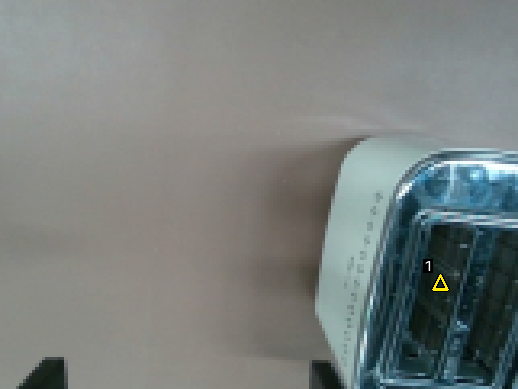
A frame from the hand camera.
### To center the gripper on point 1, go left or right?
right

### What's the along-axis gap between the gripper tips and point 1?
17.5 cm

